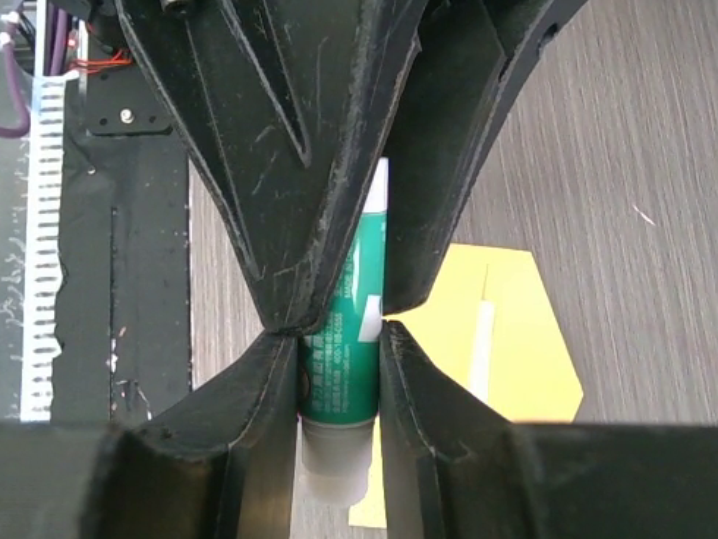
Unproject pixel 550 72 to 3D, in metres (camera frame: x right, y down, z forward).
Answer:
(0.165, -0.170, 0.494)

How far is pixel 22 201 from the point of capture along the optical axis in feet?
1.480

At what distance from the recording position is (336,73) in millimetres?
106

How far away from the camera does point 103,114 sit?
46.3 cm

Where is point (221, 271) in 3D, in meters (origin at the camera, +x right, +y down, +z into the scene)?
(-0.108, 0.002, 0.451)

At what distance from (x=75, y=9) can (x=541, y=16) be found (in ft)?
1.179

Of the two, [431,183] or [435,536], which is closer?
[435,536]

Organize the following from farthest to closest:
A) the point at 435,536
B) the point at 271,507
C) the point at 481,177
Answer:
1. the point at 481,177
2. the point at 271,507
3. the point at 435,536

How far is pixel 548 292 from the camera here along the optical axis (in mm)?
461

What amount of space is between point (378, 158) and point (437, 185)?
38mm

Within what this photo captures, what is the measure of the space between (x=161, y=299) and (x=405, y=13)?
1.274 feet

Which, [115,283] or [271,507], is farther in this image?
[115,283]

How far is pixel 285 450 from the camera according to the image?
0.107m

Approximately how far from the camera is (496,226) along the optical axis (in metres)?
0.468

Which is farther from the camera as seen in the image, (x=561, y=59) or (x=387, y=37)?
(x=561, y=59)

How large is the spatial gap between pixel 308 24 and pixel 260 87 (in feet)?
0.052

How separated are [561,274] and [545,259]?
0.017 meters

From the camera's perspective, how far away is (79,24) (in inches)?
18.71

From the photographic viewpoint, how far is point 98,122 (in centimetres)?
46.2

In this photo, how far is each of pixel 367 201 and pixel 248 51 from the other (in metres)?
0.038

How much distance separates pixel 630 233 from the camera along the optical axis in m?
0.473

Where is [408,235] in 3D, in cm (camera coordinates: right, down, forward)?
(1.3, -0.9, 15.0)

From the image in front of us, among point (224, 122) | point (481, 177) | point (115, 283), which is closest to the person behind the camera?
point (224, 122)
